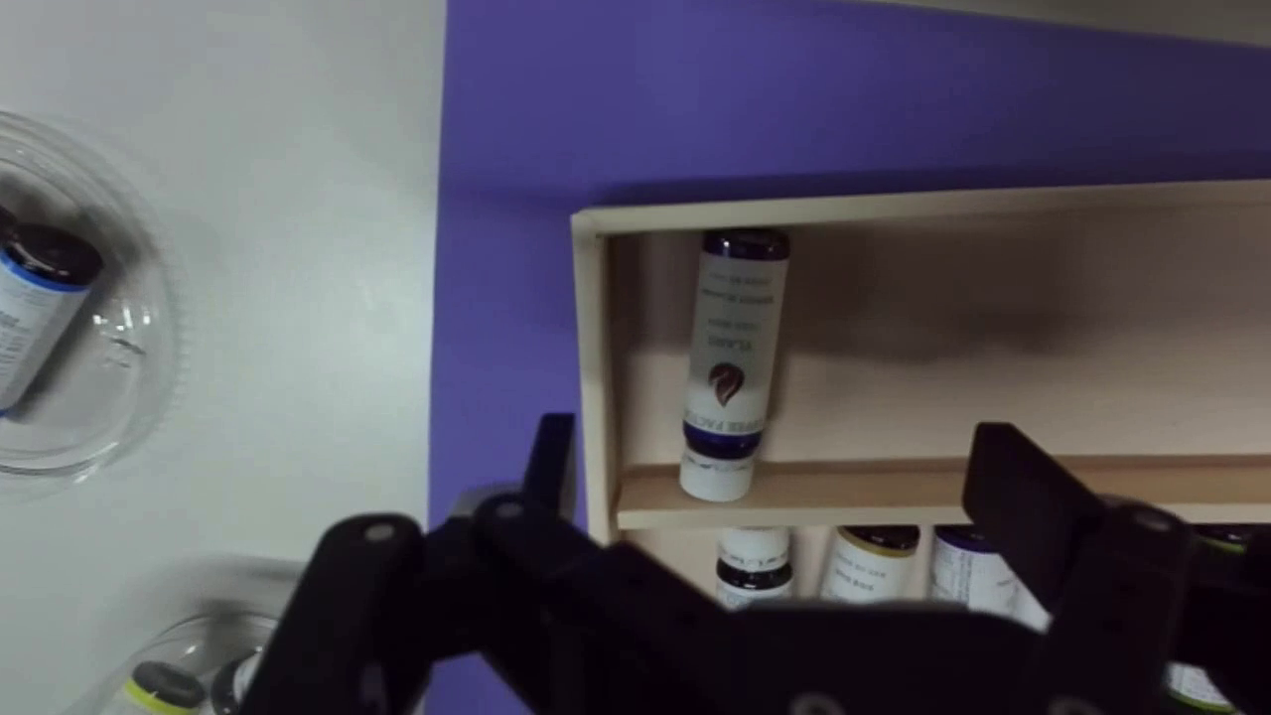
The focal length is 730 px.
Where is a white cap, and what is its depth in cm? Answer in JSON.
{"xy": [712, 480], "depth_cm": 21.2}
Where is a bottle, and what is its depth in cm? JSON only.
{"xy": [743, 251], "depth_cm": 19.1}
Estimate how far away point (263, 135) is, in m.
0.217
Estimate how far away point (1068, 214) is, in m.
0.207
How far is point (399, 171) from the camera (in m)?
0.218
